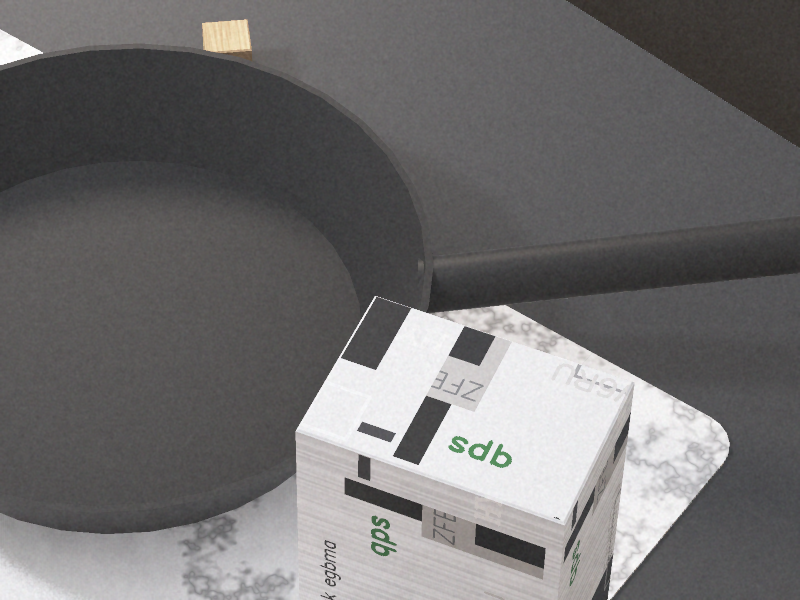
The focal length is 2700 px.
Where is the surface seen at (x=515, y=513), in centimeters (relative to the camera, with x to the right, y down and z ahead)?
(3.5, 6.4, 81.4)

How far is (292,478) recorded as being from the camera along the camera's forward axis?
3.335ft

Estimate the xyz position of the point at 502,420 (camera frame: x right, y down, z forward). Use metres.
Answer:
(0.032, 0.037, 0.833)

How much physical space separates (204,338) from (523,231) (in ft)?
0.466

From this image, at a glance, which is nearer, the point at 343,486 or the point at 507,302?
the point at 343,486

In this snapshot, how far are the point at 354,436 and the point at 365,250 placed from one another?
253mm

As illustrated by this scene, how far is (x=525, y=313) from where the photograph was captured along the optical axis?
1.074 m

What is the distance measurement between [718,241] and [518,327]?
0.097m

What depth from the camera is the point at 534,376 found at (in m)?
0.845

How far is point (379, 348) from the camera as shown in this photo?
2.794 feet

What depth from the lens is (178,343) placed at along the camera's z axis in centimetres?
105.5

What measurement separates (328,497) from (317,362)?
205 mm

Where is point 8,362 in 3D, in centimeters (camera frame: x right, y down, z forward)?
(-15.2, 2.4, 104.7)

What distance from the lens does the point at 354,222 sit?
1080mm

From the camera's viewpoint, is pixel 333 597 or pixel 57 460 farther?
pixel 57 460

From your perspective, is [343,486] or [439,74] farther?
[439,74]

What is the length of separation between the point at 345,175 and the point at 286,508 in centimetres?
15.0

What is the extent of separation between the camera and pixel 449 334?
2.808 ft

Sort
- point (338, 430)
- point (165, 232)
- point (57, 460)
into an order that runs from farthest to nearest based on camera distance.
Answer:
1. point (165, 232)
2. point (57, 460)
3. point (338, 430)

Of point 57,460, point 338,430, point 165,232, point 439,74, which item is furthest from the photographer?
point 439,74

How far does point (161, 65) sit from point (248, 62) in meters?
0.037

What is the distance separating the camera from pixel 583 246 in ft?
3.353

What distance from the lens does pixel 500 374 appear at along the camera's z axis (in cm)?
84.5
